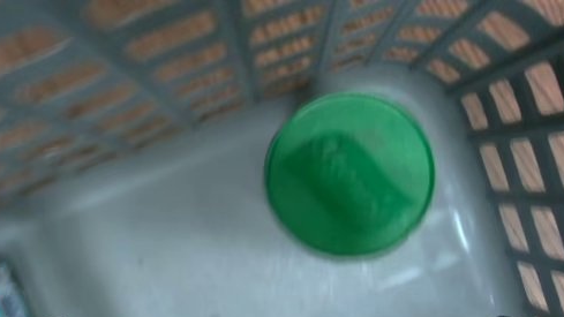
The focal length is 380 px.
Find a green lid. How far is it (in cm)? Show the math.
Position in the image: (350, 159)
Edge pixels: (293, 233), (409, 116)
Size in pixels = √((409 - 293)² + (233 - 116)²) = 165 px
True size ≈ 6.3 cm
Distance from the camera = focal length × true size / size in pixels = 380 × 6.3 / 165 = 14.5 cm
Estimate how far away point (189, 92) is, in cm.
15.7
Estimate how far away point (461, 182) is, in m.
0.222
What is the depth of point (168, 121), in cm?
18.4
